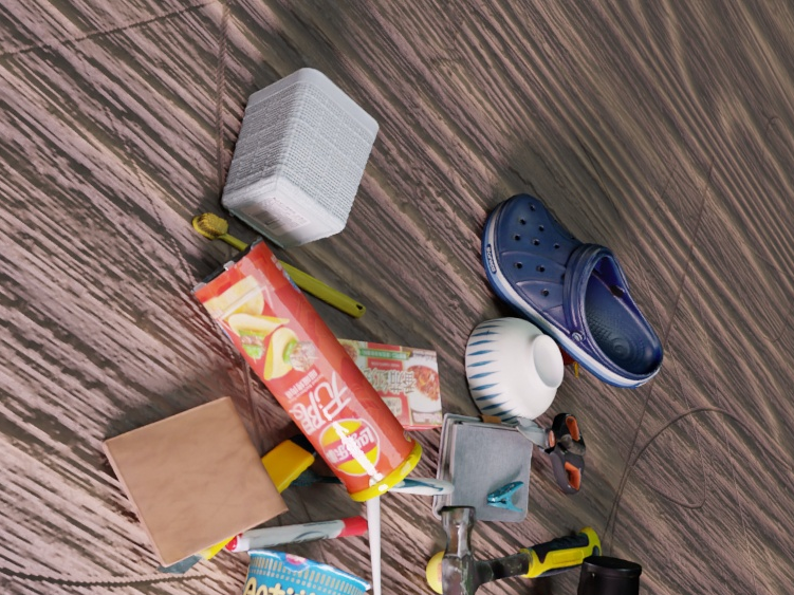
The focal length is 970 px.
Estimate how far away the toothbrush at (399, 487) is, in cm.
84.7
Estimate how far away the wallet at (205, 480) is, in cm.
70.5
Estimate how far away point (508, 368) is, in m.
0.987
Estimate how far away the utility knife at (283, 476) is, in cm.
74.6
